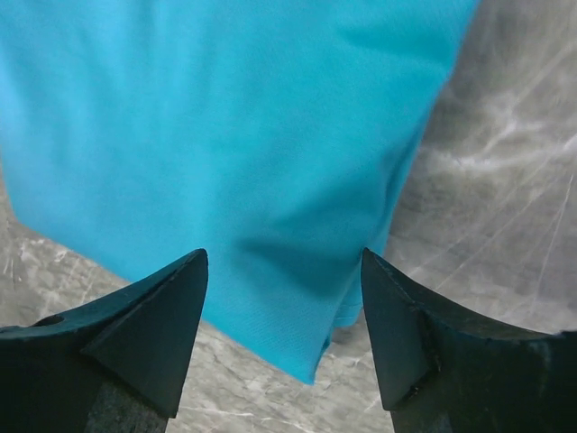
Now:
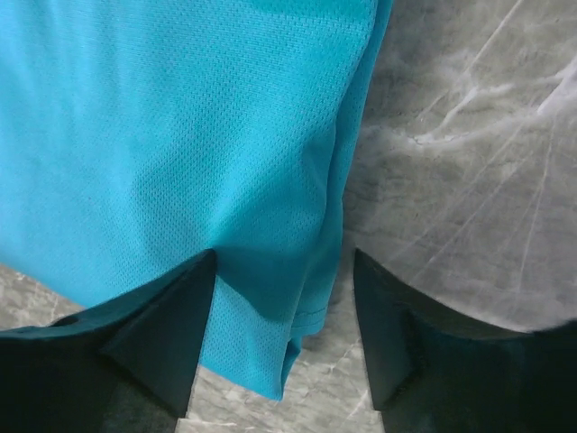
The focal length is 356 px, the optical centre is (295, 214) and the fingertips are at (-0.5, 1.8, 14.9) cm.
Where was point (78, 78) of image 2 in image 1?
[173, 84]
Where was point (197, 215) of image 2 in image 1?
[263, 211]
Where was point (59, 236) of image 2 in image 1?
[128, 219]
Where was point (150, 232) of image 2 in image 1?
[215, 223]
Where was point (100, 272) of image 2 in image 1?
[162, 254]
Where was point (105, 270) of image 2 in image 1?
[168, 252]
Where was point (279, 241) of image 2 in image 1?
[337, 240]
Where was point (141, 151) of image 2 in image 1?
[221, 150]
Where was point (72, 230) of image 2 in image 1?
[142, 215]
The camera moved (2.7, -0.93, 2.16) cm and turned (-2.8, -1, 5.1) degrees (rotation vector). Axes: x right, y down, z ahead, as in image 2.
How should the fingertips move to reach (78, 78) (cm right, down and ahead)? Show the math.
In image 1: (173, 84)
Lens distortion: small
Without the rotation = (173, 84) rotated by (2.8, 1, -5.1) degrees = (166, 76)
Parallax in x = 166 - 78 = 88 px
Pixels from centre = 166 - 295 = -129 px
Depth = (focal length * move right - pixels from centre * move ahead) / parallax = (356 * 2.7 - (-129) * 2.16) / 88 = (961.2 - (-278.64)) / 88 = 1239.84 / 88 = 14.1 cm
Right of the camera ≈ -8.7 cm
Down from the camera ≈ -5.5 cm
Offset = (right, down, depth) - fingertips = (-8.7, -5.5, 14.1) - (-0.5, 1.8, 14.9) = (-8.2, -7.3, -0.8) cm
Would closing now pinch that exact spot? no
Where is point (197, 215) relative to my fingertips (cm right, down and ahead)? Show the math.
In image 1: (263, 211)
Lens distortion: small
Without the rotation = (263, 211) rotated by (2.8, 1, -5.1) degrees = (268, 196)
Parallax in x = 268 - 197 = 71 px
Pixels from centre = 268 - 295 = -27 px
Depth = (focal length * move right - pixels from centre * move ahead) / parallax = (356 * 2.7 - (-27) * 2.16) / 71 = (961.2 - (-58.32)) / 71 = 1019.52 / 71 = 14.4 cm
Right of the camera = (x - centre x) * depth / focal length = (197 - 295) * 14.4 / 356 = -4.0 cm
Down from the camera = (y - centre y) * depth / focal length = (215 - 214) * 14.4 / 356 = 0.0 cm
Offset = (right, down, depth) - fingertips = (-4.0, 0.0, 14.4) - (-0.5, 1.8, 14.9) = (-3.5, -1.8, -0.5) cm
Would closing now pinch that exact spot? maybe
